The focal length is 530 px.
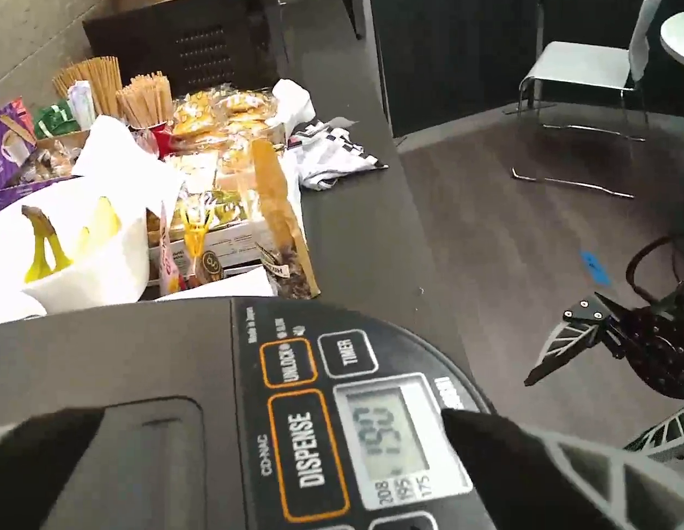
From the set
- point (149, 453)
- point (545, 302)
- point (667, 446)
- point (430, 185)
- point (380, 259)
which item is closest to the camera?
point (149, 453)

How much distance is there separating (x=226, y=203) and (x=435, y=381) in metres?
0.609

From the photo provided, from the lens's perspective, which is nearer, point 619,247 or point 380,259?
point 380,259

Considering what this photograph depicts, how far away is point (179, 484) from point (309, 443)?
40 millimetres

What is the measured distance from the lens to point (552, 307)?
6.264 ft

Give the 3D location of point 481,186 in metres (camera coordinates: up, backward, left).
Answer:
(0.378, -2.616, -0.684)

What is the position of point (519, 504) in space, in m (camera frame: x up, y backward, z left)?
(-0.040, -0.089, -0.031)

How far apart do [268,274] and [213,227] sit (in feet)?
0.321

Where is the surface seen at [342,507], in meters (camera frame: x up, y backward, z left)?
(-0.065, -0.138, -0.001)

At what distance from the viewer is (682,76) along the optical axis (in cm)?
282.2

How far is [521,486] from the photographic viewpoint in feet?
0.289

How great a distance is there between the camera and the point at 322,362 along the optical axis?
0.597 feet

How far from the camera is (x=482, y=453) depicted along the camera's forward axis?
0.099 metres

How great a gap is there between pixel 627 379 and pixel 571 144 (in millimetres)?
1607

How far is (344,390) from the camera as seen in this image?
171 millimetres

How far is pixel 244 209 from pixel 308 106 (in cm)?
44.0

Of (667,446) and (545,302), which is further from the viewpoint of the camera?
(545,302)

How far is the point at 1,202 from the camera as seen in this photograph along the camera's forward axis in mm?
671

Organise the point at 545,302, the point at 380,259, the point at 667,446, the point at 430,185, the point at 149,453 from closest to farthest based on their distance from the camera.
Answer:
the point at 149,453
the point at 667,446
the point at 380,259
the point at 545,302
the point at 430,185

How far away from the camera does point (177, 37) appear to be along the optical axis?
992 mm

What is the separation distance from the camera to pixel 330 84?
1.322 m

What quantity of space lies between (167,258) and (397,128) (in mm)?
2695

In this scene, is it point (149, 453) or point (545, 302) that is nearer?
point (149, 453)
